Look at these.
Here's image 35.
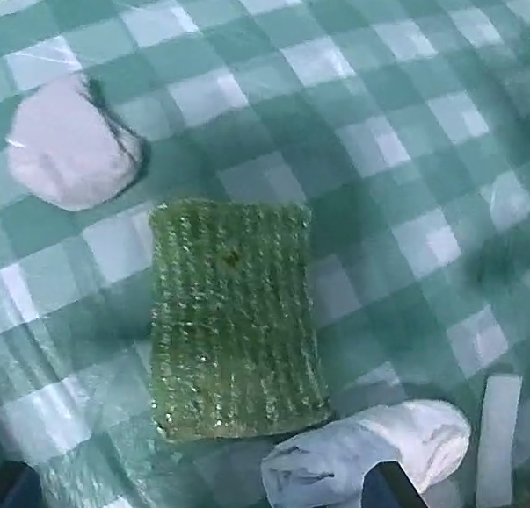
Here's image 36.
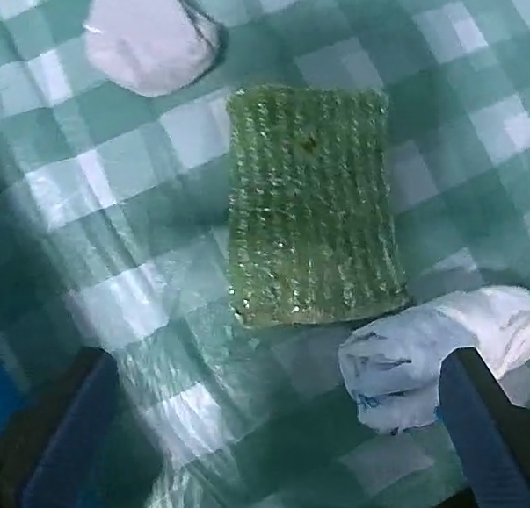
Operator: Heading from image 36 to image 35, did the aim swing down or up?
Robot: up
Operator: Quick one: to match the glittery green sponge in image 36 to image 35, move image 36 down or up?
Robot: down
